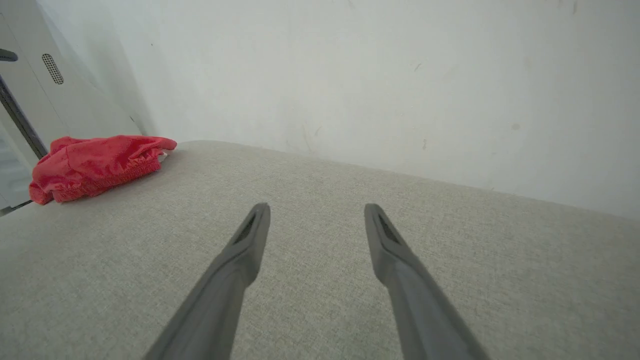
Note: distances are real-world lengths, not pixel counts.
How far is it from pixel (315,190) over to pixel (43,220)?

0.341m

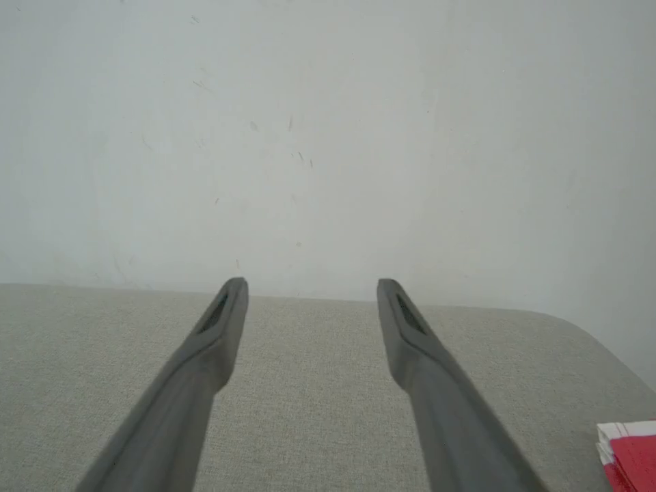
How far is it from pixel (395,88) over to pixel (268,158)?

0.233m

